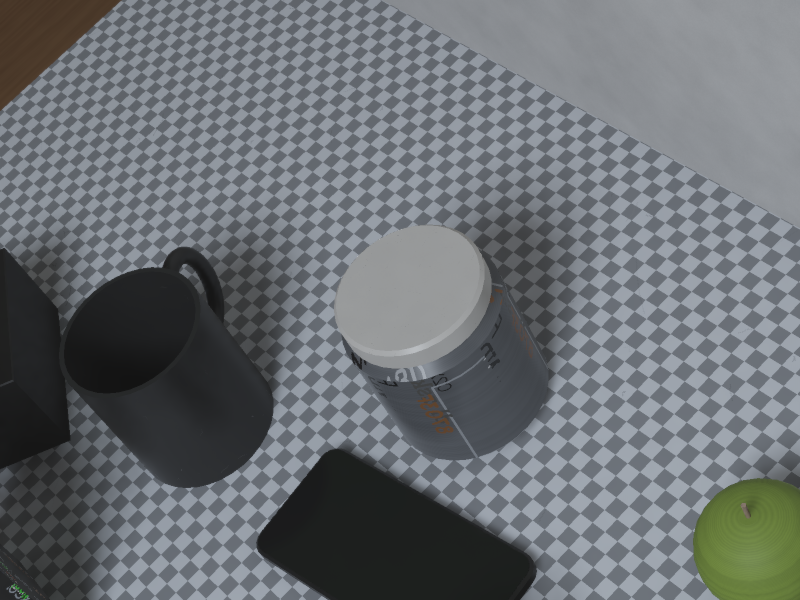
Along the viewing direction, how far away is the phone at x=386, y=541 (mm)? Reply in plain English.
Answer: That's 966 mm.
What's the distance to the mug at x=188, y=399 from the camera position (mm)? Reply in plain English.
Answer: Close to 990 mm.
Report the depth value at the jar at x=441, y=342. (Unit: mm) Reply in plain English.
Answer: Somewhere near 909 mm.
Quick one: depth of the surface at x=361, y=440 (mm)? Reply in plain English.
Answer: The camera is 1021 mm from the surface at x=361, y=440.
Could you estimate how far the surface at x=163, y=424 is from the camera (mm)? Reply in plain English.
Answer: I'd say 995 mm.
how far is it the mug at x=188, y=399 to the phone at x=386, y=541
(Unit: mm) Reply in plain English.
Answer: I get 131 mm.
what depth is the surface at x=430, y=262 at
(Unit: mm) Reply in plain English.
Answer: Estimated at 937 mm.
